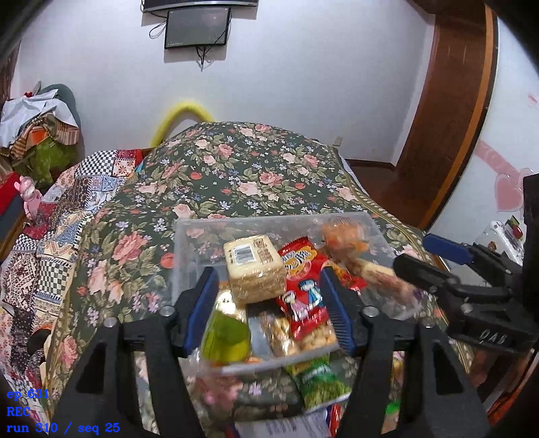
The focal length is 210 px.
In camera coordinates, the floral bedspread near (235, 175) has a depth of 506 mm.
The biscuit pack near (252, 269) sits 188 mm from the camera.
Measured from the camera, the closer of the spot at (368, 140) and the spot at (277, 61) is the spot at (277, 61).
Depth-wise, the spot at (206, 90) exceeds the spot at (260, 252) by 955 mm.
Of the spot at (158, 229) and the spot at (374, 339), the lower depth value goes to the spot at (374, 339).
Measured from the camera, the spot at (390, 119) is 1659 mm away.
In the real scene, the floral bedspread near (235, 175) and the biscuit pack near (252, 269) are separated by 360 mm, point to point.
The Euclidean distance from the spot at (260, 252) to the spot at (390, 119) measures 2148 mm.
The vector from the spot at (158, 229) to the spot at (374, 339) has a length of 323 mm.
